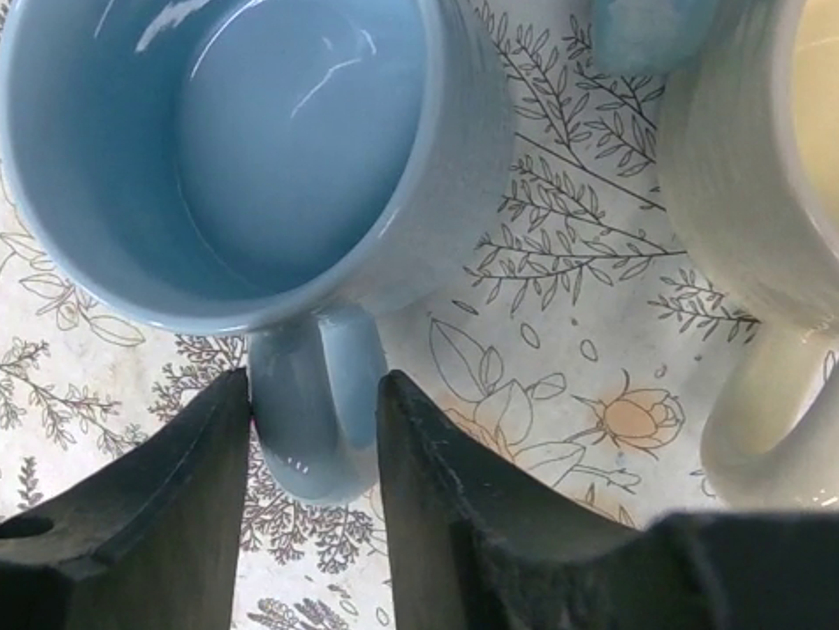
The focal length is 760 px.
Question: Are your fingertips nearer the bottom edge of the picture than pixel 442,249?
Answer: Yes.

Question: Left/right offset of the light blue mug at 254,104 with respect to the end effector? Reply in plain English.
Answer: 0.016 metres left.

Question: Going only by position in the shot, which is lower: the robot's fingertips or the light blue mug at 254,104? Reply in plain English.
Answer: In the shot, the robot's fingertips appear lower than the light blue mug at 254,104.

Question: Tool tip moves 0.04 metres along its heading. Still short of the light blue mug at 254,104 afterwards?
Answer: yes

